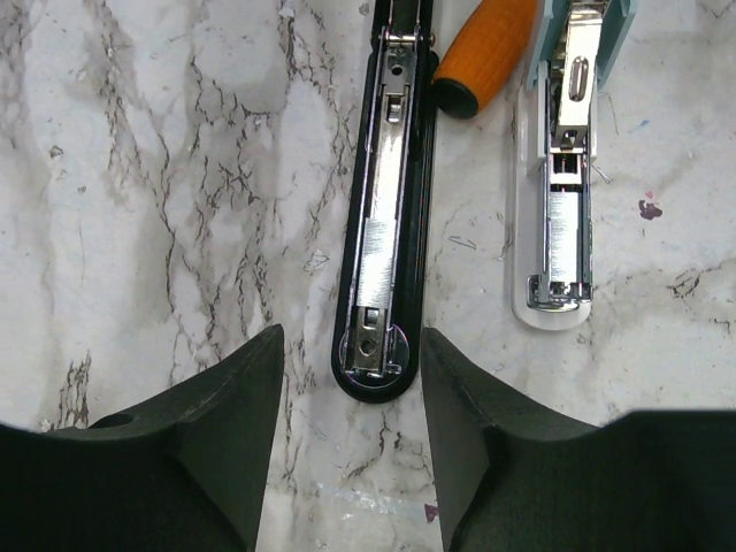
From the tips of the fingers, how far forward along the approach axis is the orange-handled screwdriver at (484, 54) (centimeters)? 9.8
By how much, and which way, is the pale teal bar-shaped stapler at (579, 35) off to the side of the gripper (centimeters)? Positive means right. 7.7
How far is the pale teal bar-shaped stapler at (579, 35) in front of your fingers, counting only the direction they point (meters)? 0.079
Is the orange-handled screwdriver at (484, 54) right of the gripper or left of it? right
